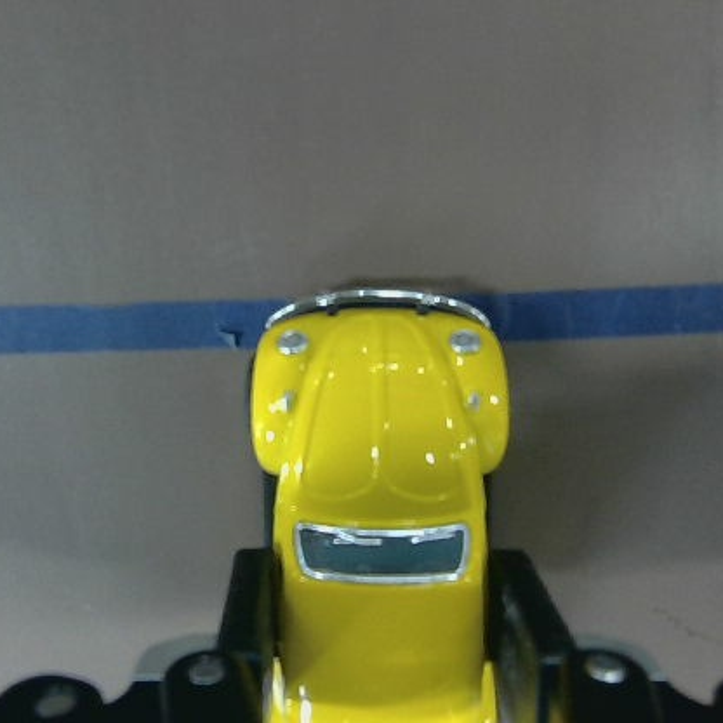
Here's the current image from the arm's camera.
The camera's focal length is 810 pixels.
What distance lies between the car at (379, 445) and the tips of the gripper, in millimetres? That's about 39 mm.
